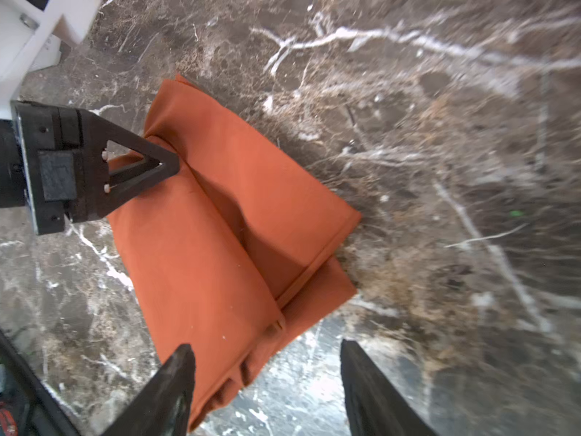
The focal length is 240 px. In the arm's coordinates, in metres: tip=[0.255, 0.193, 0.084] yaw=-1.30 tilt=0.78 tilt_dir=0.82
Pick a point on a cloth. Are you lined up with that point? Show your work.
Cloth: at (228, 239)
Spot straight below the gripper: (316, 323)
Gap right in the picture ≈ -0.054 m
Gap up in the picture ≈ 0.048 m
Picture right, in the arm's axes = (cos(yaw), sin(yaw)) = (cos(-1.30), sin(-1.30)) = (0.267, -0.964)
Picture up, in the arm's axes = (-sin(yaw), cos(yaw)) = (0.964, 0.267)
Move = gap right × picture right + gap up × picture up = -0.054 × (0.267, -0.964) + 0.048 × (0.964, 0.267) = (0.032, 0.065) m
Target = tip + move = (0.255, 0.193) + (0.032, 0.065) = (0.287, 0.258) m
Length of the move = √(0.032² + 0.065²) = 0.072 m
Lined up (within 0.02 m)? 0.072 ≥ 0.02, so no
